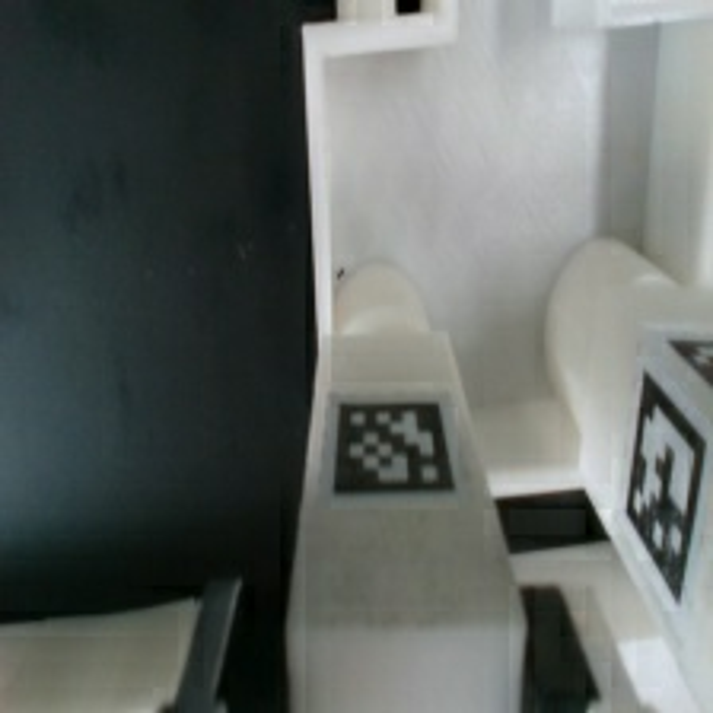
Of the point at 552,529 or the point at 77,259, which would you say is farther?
the point at 552,529

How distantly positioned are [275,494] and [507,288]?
8.4 centimetres

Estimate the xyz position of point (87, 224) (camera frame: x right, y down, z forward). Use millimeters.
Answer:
(-80, -21, 147)

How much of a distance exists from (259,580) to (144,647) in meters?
0.04

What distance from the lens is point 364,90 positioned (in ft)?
0.47

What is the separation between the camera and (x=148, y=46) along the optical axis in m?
0.14

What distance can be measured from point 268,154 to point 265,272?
0.02 m

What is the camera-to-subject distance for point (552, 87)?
0.475 feet

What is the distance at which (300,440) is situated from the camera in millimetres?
164

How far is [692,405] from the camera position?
9.5cm

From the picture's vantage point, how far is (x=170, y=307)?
6.03 inches

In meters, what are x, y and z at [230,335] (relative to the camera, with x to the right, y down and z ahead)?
(-0.041, -0.003, 0.156)

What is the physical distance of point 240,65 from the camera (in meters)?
0.14

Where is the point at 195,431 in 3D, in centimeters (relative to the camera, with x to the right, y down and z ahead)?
(-5.3, 1.5, 16.1)

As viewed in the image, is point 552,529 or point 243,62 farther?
point 552,529

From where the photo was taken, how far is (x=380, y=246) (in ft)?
0.50

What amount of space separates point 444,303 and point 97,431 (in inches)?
4.39

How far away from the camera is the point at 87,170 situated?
0.14m

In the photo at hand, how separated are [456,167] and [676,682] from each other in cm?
11.1

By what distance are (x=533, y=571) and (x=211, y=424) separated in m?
0.11
